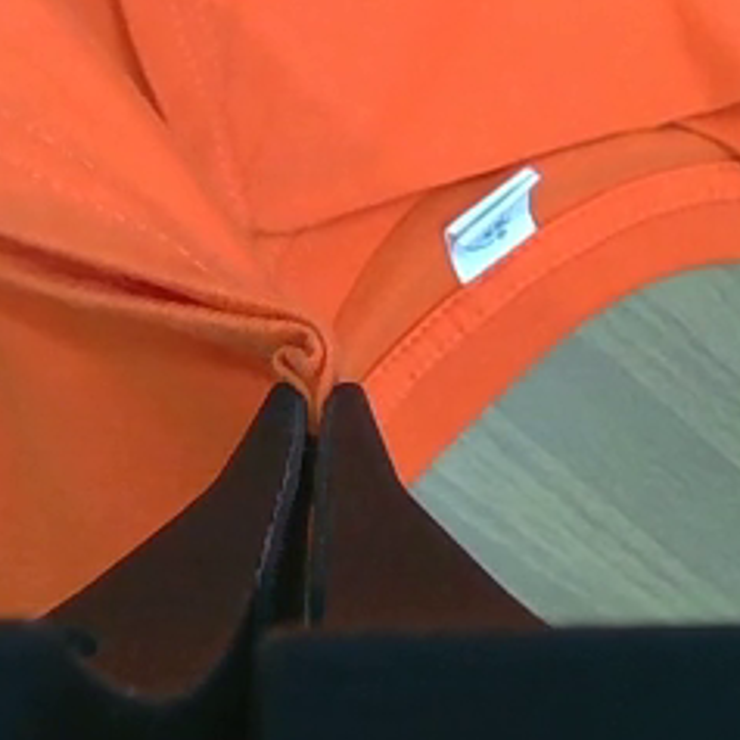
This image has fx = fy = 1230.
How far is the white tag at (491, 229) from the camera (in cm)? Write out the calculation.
Physical size ≈ 2.8 cm
Edges: (450, 263), (532, 197)
Size in pixels = √((532 − 450)² + (263 − 197)²) = 105 px
Depth = focal length × physical size / size in pixels = 1230 × 2.8 / 105 = 32.8 cm
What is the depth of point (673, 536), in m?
0.345
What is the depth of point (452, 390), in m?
0.320
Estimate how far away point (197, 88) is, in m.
0.291
